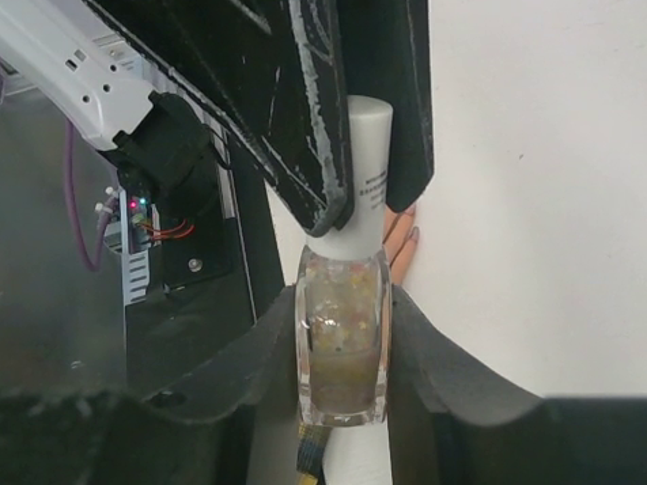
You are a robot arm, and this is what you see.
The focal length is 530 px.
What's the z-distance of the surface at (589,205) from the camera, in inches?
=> 19.9
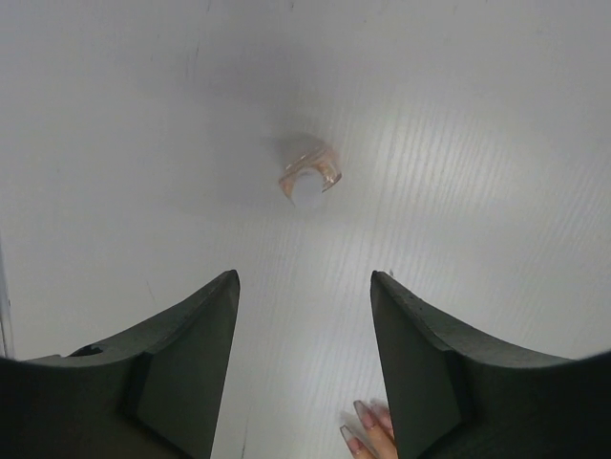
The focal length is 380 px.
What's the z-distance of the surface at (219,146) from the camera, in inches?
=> 9.7
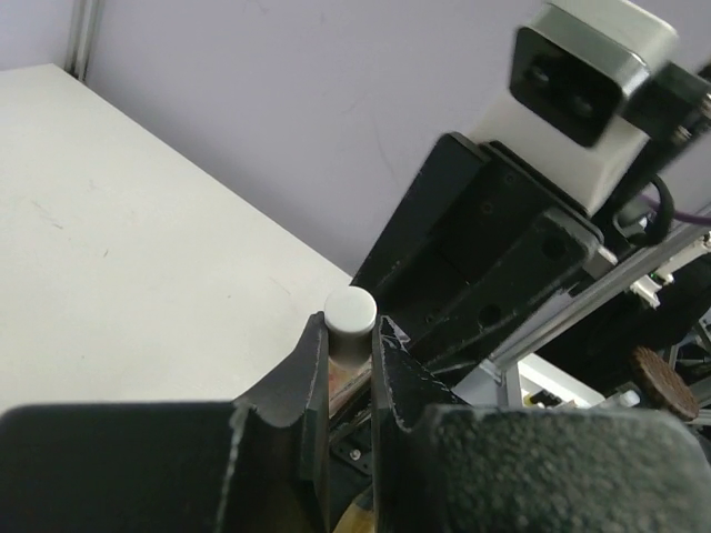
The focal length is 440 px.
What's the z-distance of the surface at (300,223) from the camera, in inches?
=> 35.0
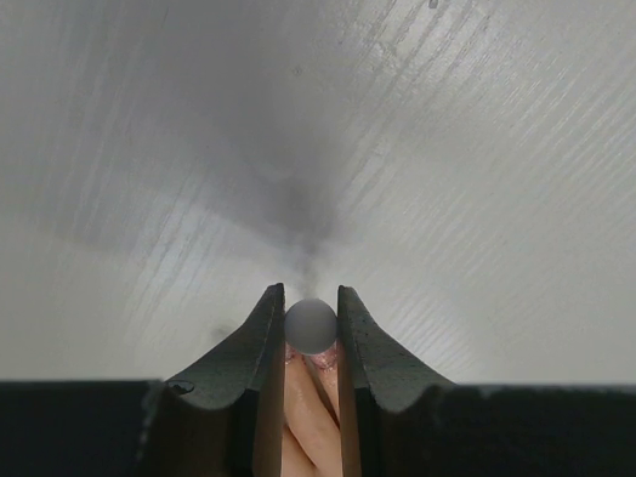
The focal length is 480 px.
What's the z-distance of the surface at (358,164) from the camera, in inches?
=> 5.4
